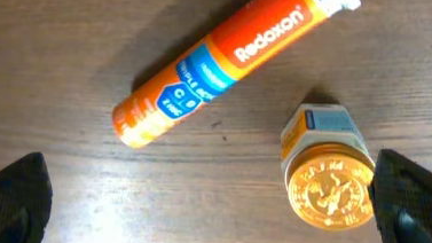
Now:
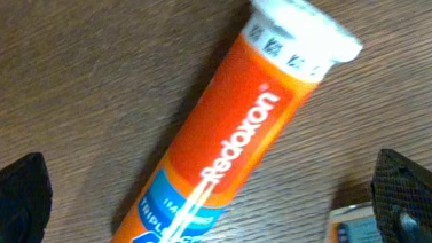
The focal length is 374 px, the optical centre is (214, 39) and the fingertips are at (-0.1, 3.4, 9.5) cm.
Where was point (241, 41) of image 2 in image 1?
out of view
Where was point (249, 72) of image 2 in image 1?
out of view
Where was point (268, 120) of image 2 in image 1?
[290, 30]
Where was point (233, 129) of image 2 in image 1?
[268, 28]
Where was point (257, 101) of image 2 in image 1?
[290, 14]
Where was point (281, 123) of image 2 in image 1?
[297, 34]
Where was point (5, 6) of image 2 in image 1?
out of view
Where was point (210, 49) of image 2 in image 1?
out of view
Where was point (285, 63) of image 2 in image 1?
out of view
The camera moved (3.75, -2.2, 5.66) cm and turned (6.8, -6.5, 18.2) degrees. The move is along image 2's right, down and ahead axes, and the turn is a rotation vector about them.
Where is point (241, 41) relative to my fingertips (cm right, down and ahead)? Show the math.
In image 1: out of view, so can't triangulate
Estimated depth ≈ 10.7 cm
Right of the camera = (x - centre x) * depth / focal length = (241 - 214) * 10.7 / 374 = 0.8 cm
Down from the camera = (y - centre y) * depth / focal length = (41 - 39) * 10.7 / 374 = 0.1 cm
Offset = (right, down, depth) - fingertips = (0.8, 0.1, 10.7) - (-0.1, 3.4, 9.5) = (0.9, -3.3, 1.2) cm
Between the fingers? no
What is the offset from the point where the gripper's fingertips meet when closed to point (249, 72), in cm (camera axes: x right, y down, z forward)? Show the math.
In image 1: out of view, so can't triangulate
Estimated depth ≈ 10.4 cm
Right of the camera = (x - centre x) * depth / focal length = (249 - 214) * 10.4 / 374 = 1.0 cm
Down from the camera = (y - centre y) * depth / focal length = (72 - 39) * 10.4 / 374 = 0.9 cm
Offset = (right, down, depth) - fingertips = (1.0, 0.9, 10.4) - (-0.1, 3.4, 9.5) = (1.1, -2.5, 0.9) cm
Between the fingers? no
